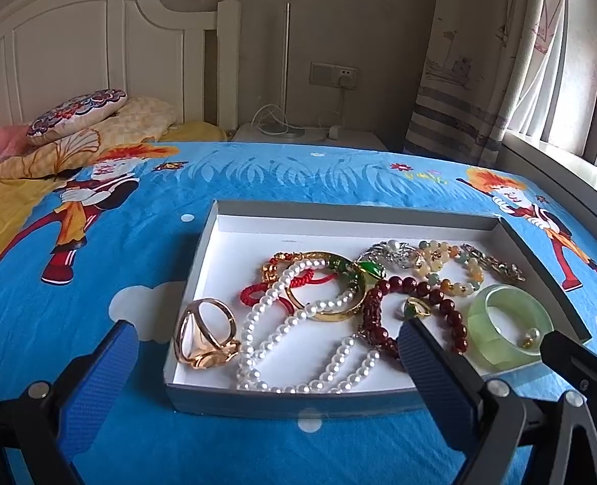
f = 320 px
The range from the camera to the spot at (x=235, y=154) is 435 millimeters.
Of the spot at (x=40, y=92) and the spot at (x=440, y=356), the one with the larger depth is the spot at (x=40, y=92).
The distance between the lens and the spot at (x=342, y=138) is 1039 millimeters.
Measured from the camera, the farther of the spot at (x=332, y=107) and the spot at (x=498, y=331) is the spot at (x=332, y=107).
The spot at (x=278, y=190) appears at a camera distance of 351 millimeters.
